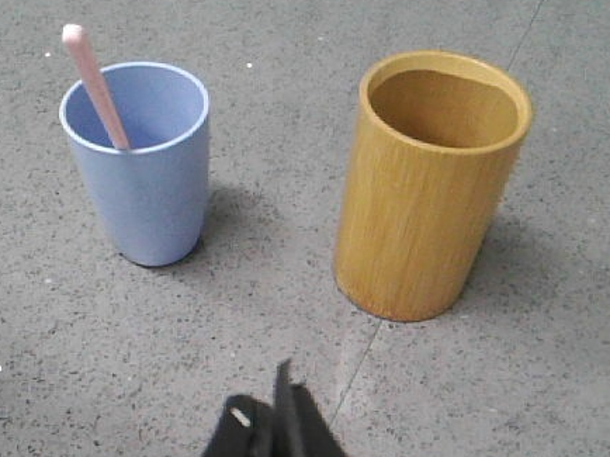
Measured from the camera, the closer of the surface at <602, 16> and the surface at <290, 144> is the surface at <290, 144>.
